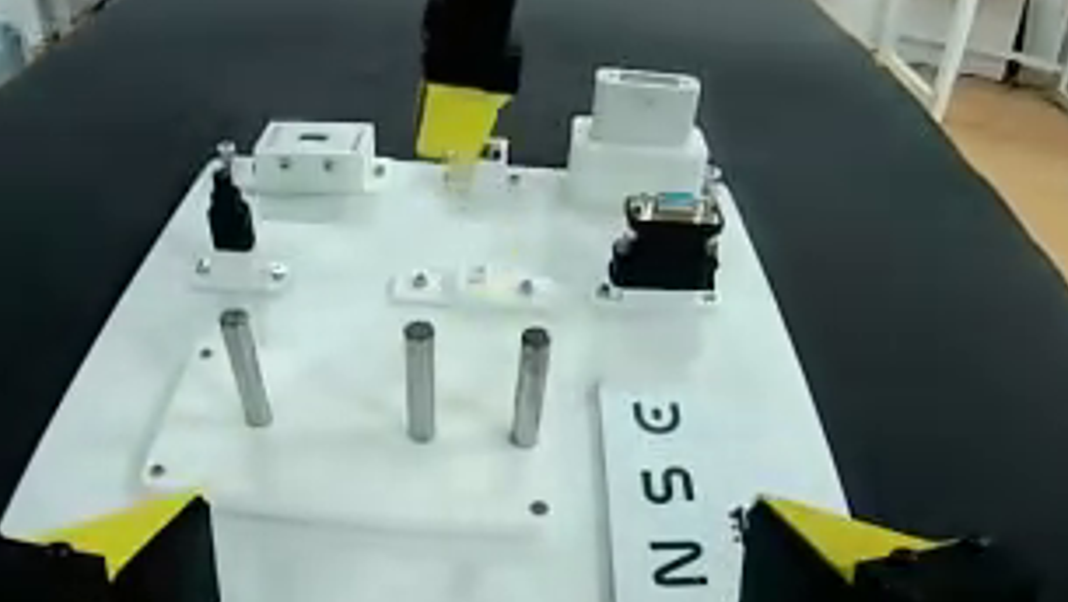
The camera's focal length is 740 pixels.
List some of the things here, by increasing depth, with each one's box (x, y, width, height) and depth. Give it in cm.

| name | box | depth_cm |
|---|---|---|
| silver metal peg | [221, 308, 52, 119] | 19.3 |
| silver metal peg | [511, 329, 39, 119] | 19.3 |
| white plastic block | [592, 70, 108, 77] | 30.6 |
| white plastic block | [567, 116, 140, 98] | 31.7 |
| white plastic block | [249, 122, 126, 74] | 32.0 |

